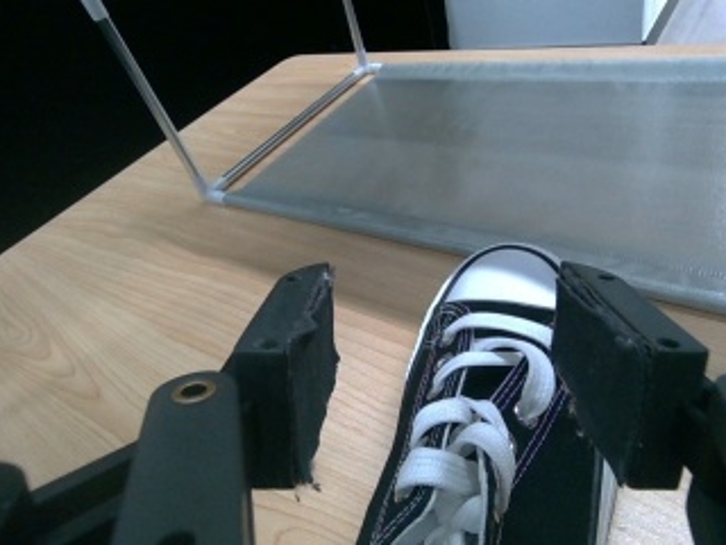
- I'm checking: the surface at [640, 518] further than 10 inches from the camera? Answer in JSON.
- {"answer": false}
- Work out how far the surface at [443, 398] is from the camera's viewpoint. [inches] Answer in JSON.
- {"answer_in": 6.6}
- So is the surface at [237, 164] further from the camera than 10 inches, would you say? Answer in JSON.
- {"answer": true}
- Along the viewing direction, how far away is the surface at [193, 91] (inches)? Answer in JSON.
- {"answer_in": 37.1}
- how far behind the surface at [404, 450], depth-wise, is the surface at [73, 169] (inches)? Answer in JSON.
- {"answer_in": 25.4}
- camera to the surface at [94, 296] distance pls
[inches] Answer in JSON.
- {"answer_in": 16.3}
- Estimate the distance that separates the surface at [73, 169] and the surface at [94, 296]. [inches] Answer in JSON.
- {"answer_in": 19.6}
